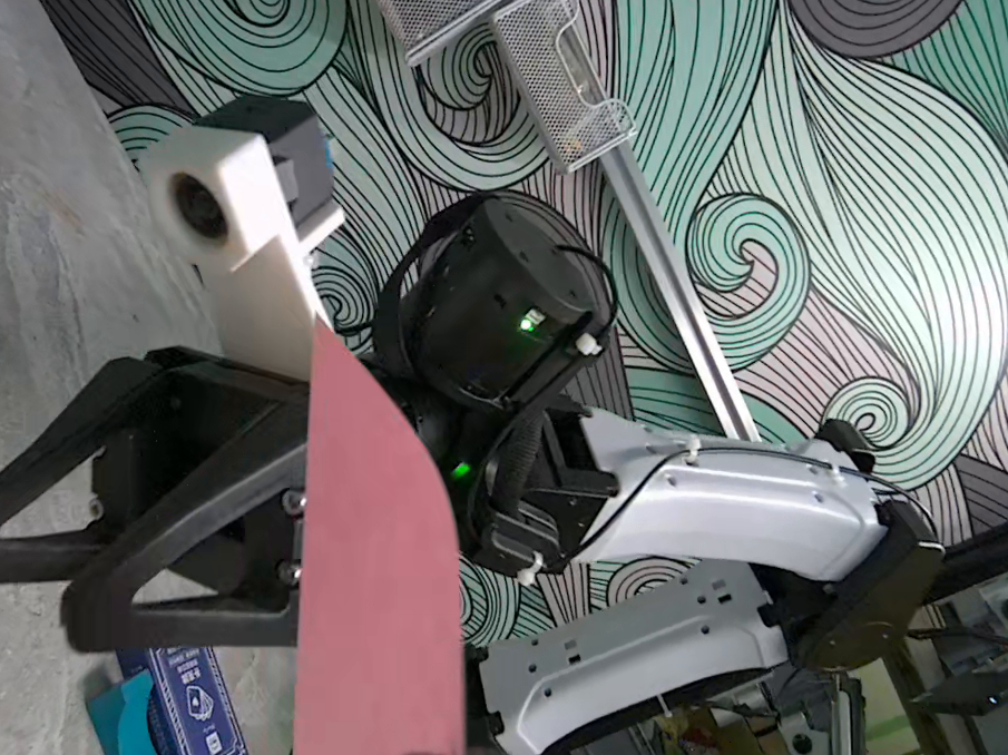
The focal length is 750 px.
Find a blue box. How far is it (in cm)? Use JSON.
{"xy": [196, 736], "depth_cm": 43.4}
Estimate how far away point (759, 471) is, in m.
0.403
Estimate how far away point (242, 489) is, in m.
0.208
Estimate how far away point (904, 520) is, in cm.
41.9
